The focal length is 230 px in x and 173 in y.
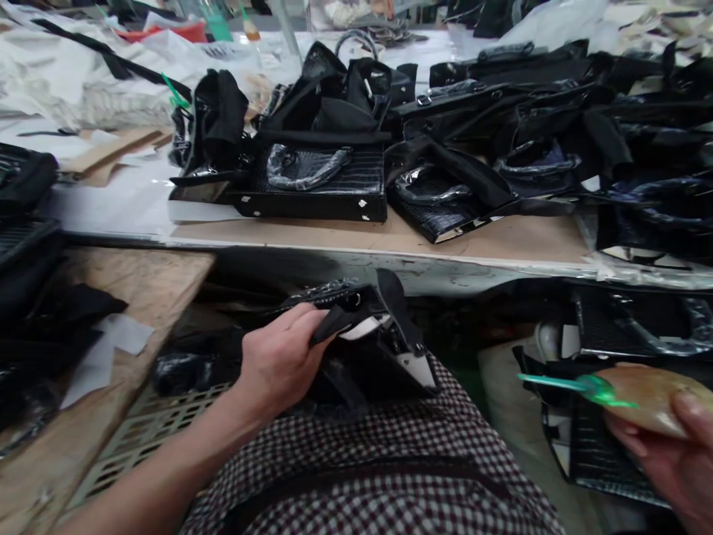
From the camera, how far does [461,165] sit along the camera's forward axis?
0.339m

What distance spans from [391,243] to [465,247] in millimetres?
121

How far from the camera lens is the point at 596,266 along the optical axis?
31.3cm

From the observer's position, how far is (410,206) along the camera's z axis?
1.289ft

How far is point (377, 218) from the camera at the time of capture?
372mm

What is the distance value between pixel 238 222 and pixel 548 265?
538 millimetres

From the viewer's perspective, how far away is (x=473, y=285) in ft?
1.447

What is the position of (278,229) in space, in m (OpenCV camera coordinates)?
(-0.136, -0.091, 0.434)

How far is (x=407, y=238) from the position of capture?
1.255 ft

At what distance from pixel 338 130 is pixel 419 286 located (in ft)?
1.317

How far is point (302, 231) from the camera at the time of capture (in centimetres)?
42.1

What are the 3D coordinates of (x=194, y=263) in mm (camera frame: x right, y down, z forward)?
(-283, -9, 449)

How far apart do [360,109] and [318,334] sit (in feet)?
1.324

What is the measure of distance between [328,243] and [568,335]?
0.474 metres

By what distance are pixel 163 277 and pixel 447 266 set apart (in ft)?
1.580

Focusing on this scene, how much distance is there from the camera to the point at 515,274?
35.6cm

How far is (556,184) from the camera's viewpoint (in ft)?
1.211

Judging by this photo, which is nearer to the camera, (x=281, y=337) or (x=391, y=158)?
(x=281, y=337)

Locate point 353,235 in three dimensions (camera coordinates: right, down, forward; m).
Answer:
(-0.003, -0.073, 0.401)
